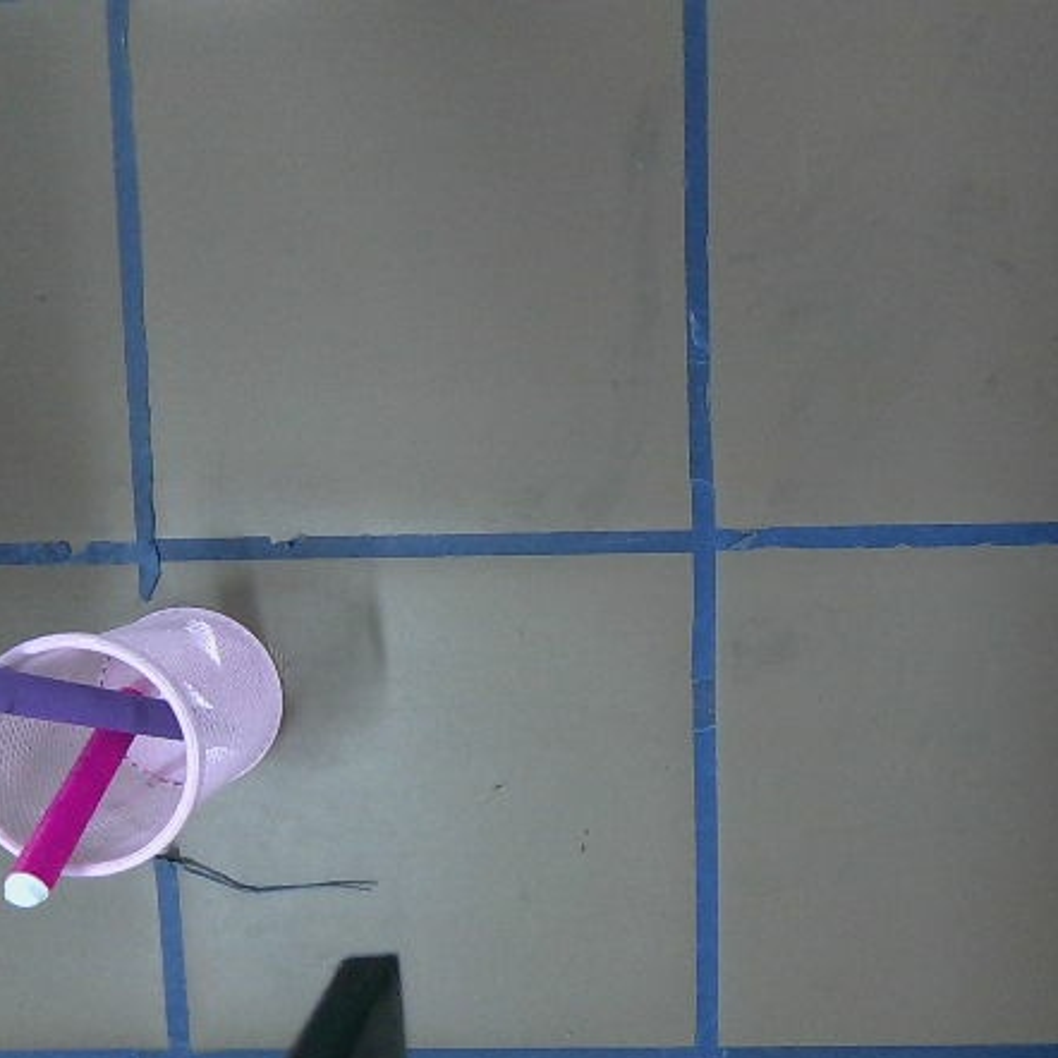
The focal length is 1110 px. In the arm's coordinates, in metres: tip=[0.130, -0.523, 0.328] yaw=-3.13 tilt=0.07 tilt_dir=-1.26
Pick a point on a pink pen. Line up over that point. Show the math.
Pink pen: pixel (49, 850)
Spot straight below the gripper: (696, 668)
Gap right in the image ≈ -0.231 m
Gap up in the image ≈ -0.044 m
Image right, in the arm's axes = (cos(yaw), sin(yaw)) = (cos(-3.13), sin(-3.13)) = (-1.000, -0.012)
Image up, in the arm's axes = (-sin(yaw), cos(yaw)) = (0.012, -1.000)
Move = gap right × image right + gap up × image up = -0.231 × (-1.000, -0.012) + (-0.044) × (0.012, -1.000) = (0.230, 0.047) m
Goal = tip + move = (0.130, -0.523) + (0.230, 0.047) = (0.360, -0.476) m
Length of the move = √(0.230² + 0.047²) = 0.235 m
Already lined up (within 0.02 m)? 0.235 ≥ 0.02, so no
